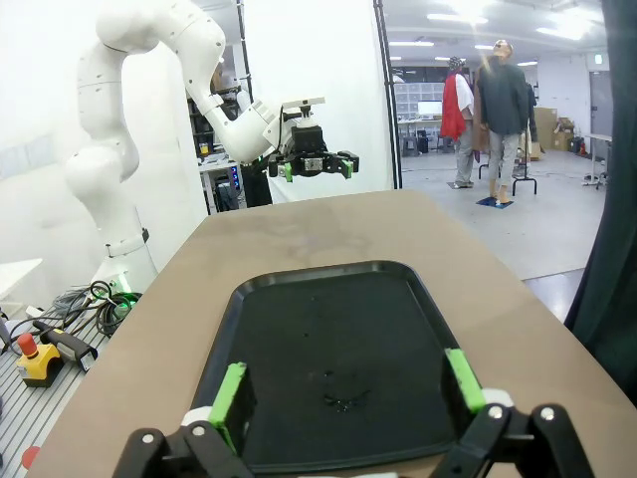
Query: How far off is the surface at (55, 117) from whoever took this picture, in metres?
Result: Along the camera's viewing axis, the surface at (55, 117) is 1.5 metres out.
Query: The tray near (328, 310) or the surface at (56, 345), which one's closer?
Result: Of the two, the surface at (56, 345) and the tray near (328, 310), the one nearest the camera is the tray near (328, 310).
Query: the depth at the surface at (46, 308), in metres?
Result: From the lens, the surface at (46, 308) is about 2.0 metres away.
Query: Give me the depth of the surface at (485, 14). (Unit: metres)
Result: Looking through the camera, the surface at (485, 14) is about 4.3 metres away.
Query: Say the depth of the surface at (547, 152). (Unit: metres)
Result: In camera coordinates, the surface at (547, 152) has a depth of 6.4 metres.
